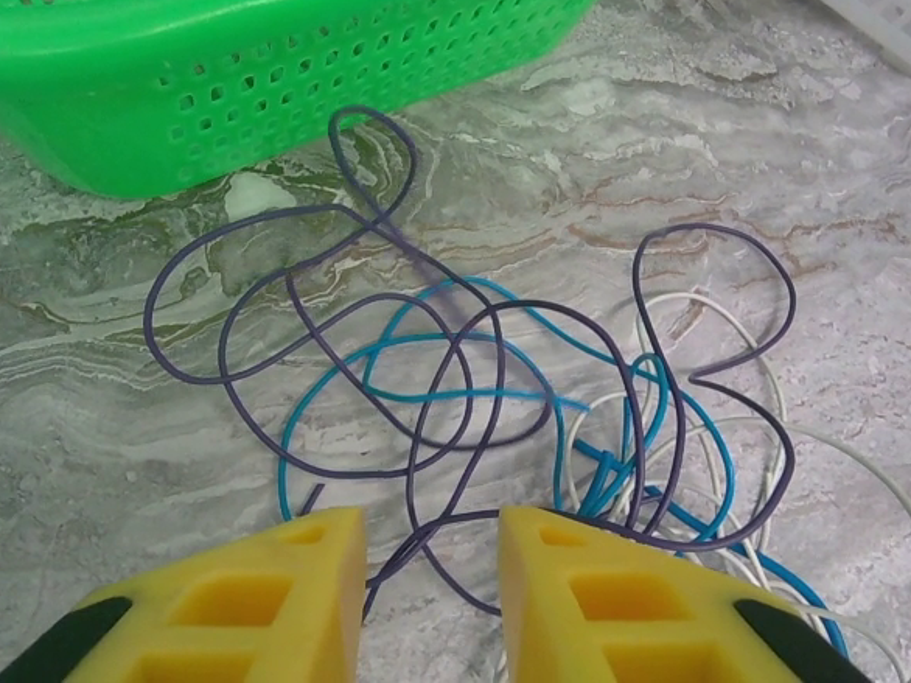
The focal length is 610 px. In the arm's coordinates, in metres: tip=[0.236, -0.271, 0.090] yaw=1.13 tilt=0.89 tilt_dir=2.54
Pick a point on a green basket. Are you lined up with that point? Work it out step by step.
Green basket: pixel (230, 77)
Where the gripper would land if lowered straight down: (378, 560)
Gap right in the image ≈ -0.043 m
Gap up in the image ≈ 0.096 m
Image right, in the arm's axes = (cos(yaw), sin(yaw)) = (cos(1.13), sin(1.13)) = (0.427, 0.904)
Image up, in the arm's axes = (-sin(yaw), cos(yaw)) = (-0.904, 0.427)
Move = gap right × image right + gap up × image up = -0.043 × (0.427, 0.904) + 0.096 × (-0.904, 0.427) = (-0.105, 0.002) m
Target = tip + move = (0.236, -0.271) + (-0.105, 0.002) = (0.131, -0.269) m
Distance to move = √((-0.105)² + 0.002²) = 0.105 m
Lined up (within 0.02 m)? 0.105 ≥ 0.02, so no
